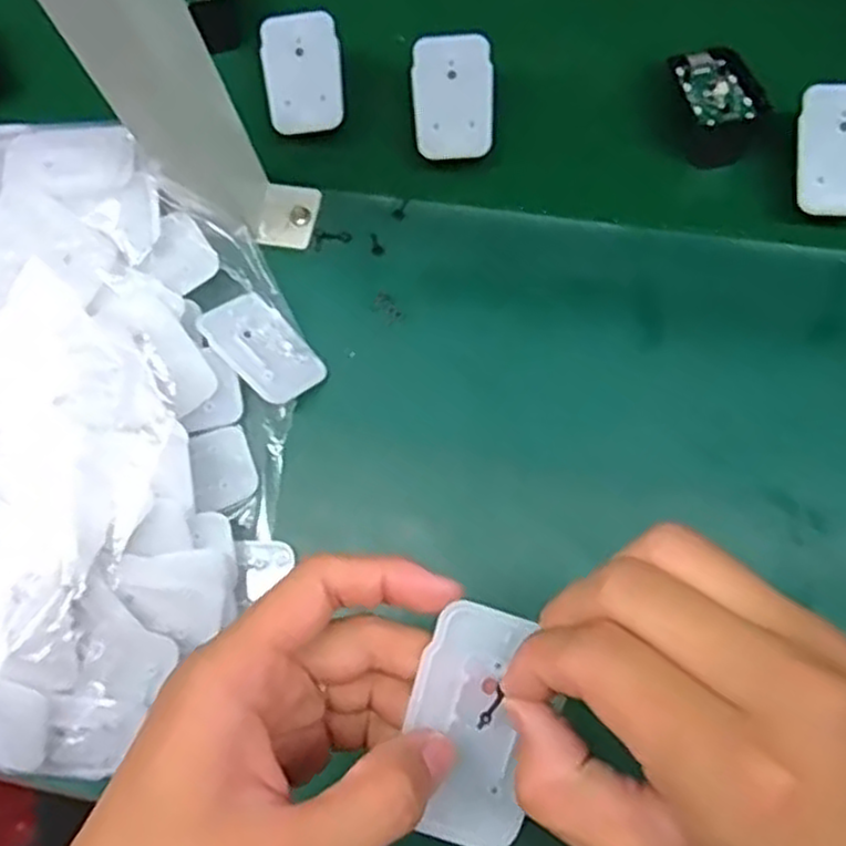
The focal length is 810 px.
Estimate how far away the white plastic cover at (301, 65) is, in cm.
47.6
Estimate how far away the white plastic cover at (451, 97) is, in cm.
46.2
